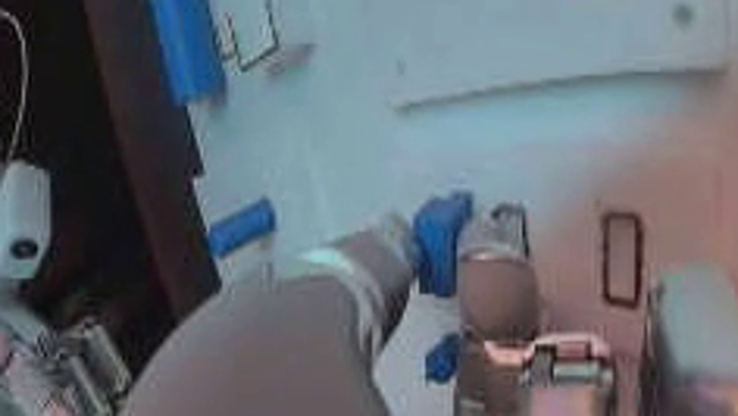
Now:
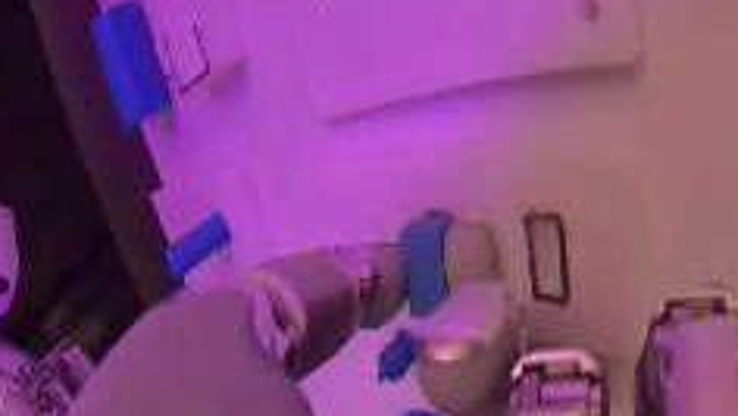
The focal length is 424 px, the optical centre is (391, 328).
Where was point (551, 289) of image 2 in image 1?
[623, 292]
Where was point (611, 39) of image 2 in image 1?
[701, 43]
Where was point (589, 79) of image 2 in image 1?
[675, 85]
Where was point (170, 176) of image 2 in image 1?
[213, 160]
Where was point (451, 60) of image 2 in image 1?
[542, 53]
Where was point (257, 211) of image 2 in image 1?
[308, 198]
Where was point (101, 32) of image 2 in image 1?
[158, 7]
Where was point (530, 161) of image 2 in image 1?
[612, 160]
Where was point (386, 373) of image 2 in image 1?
[433, 376]
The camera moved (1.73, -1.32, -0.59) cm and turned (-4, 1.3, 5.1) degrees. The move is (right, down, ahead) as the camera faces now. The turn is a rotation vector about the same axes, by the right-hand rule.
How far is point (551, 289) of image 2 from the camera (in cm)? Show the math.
Same point in image 1: (623, 292)
Lens distortion: too large to triangulate
Depth ≈ 12.2 cm
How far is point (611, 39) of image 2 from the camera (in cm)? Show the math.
Same point in image 1: (701, 43)
Lens distortion: too large to triangulate
Depth ≈ 8.0 cm
